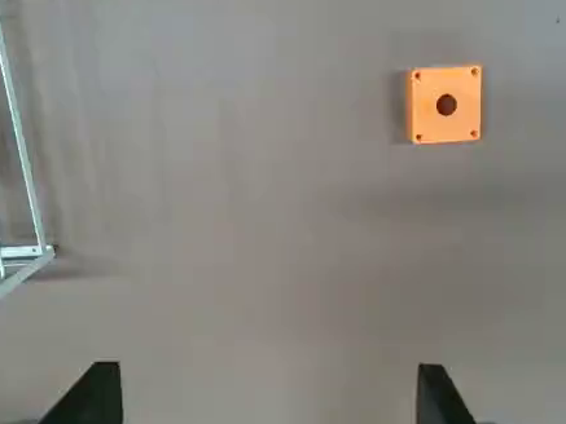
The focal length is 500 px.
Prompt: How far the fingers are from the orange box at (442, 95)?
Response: Looks like 0.433 metres.

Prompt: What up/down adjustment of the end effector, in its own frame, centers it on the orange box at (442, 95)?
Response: Go 0.122 metres up.

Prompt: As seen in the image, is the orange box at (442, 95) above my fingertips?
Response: Yes.

